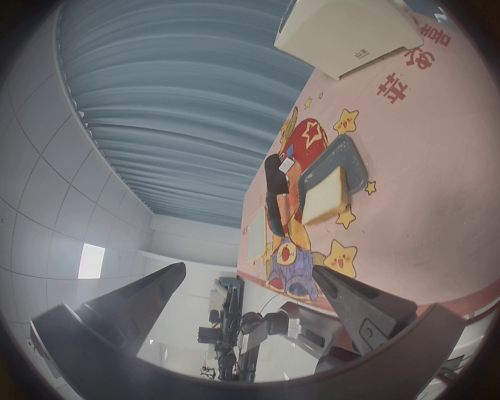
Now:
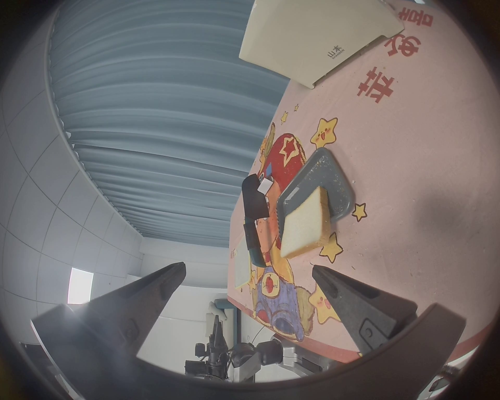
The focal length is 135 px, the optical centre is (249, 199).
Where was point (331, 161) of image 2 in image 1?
[351, 146]
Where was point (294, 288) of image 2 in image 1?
[311, 253]
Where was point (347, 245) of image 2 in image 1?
[359, 213]
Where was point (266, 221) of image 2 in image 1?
[285, 197]
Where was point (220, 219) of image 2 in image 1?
[232, 198]
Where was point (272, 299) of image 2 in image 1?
[287, 266]
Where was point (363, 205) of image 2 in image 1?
[374, 182]
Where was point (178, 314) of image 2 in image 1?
[184, 289]
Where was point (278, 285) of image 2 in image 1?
[294, 253]
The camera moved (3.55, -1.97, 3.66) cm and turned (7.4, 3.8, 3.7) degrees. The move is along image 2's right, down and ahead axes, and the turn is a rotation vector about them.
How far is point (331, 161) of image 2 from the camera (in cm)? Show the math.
In image 1: (351, 146)
Lens distortion: too large to triangulate
Depth ~ 16.0 cm
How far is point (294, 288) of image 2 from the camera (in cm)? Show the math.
In image 1: (311, 253)
Lens distortion: too large to triangulate
Depth ~ 19.4 cm
